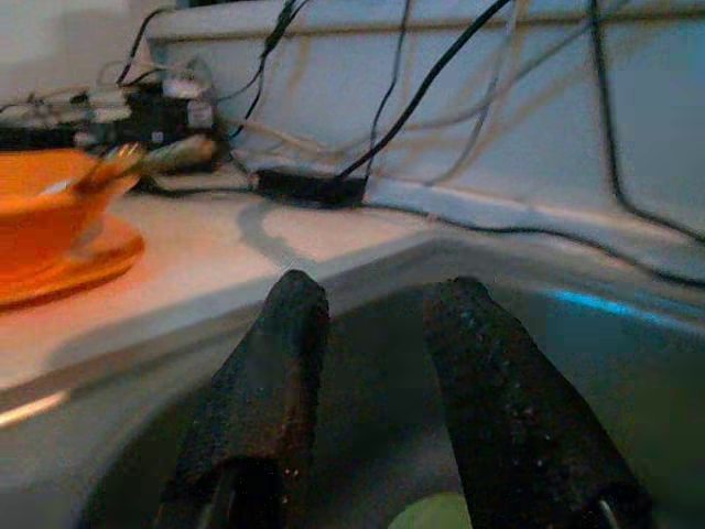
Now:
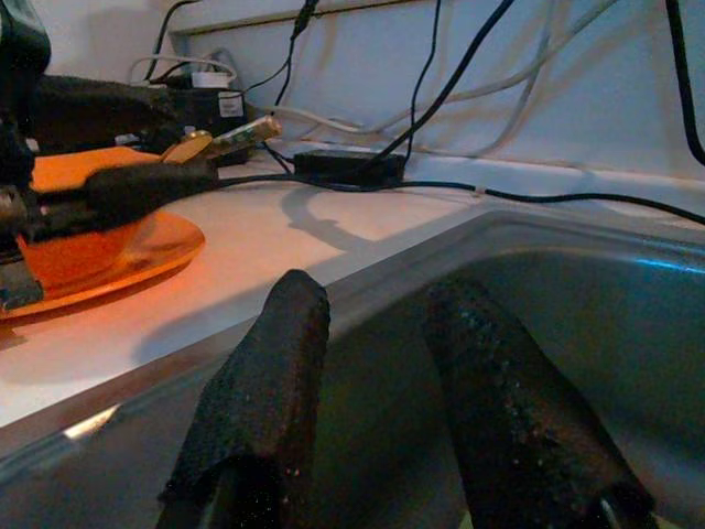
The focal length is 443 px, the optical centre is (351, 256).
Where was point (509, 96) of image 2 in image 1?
[462, 128]
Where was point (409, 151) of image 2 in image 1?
[367, 174]
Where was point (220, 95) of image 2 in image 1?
[190, 104]
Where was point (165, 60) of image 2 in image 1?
[139, 65]
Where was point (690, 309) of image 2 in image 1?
[608, 342]
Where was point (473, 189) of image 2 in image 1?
[427, 215]
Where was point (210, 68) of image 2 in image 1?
[185, 77]
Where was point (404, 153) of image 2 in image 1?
[363, 176]
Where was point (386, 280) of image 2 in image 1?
hidden
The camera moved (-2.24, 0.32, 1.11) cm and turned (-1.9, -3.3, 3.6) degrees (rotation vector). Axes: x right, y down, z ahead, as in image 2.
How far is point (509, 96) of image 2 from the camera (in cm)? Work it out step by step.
Same point in image 1: (462, 128)
Lens distortion: small
Corrected for the turn = (462, 128) rotated by (1.9, 3.3, -3.6) degrees = (482, 102)
Shift in x = 482 − 509 = -27 px
Pixels from centre = 482 − 351 = 131 px
Depth = (focal length × move right − pixels from centre × move ahead) / shift = (443 × (-2.24) − 131 × 1.11) / (-27) = (-992.32 − 145.41) / (-27) = -1137.73 / (-27) = 42.1 cm
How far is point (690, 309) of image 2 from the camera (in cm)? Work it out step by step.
Same point in image 1: (608, 342)
Lens distortion: small
Corrected for the turn = (608, 342) rotated by (1.9, 3.3, -3.6) degrees = (646, 312)
Shift in x = 646 − 690 = -44 px
Pixels from centre = 646 − 351 = 295 px
Depth = (focal length × move right − pixels from centre × move ahead) / shift = (443 × (-2.24) − 295 × 1.11) / (-44) = (-992.32 − 327.45) / (-44) = -1319.77 / (-44) = 30.0 cm
